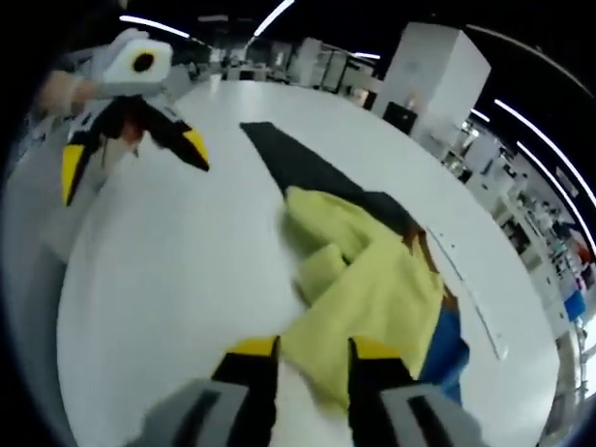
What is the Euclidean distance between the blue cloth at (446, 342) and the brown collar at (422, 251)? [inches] Approximately 5.6 in.
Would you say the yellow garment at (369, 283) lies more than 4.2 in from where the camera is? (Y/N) Y.
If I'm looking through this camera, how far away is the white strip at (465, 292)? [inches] Approximately 9.2 in.
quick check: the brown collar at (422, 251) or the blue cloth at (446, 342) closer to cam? The blue cloth.
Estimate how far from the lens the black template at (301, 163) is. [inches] Approximately 14.4 in.
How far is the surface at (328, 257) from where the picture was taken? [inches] Approximately 6.6 in.
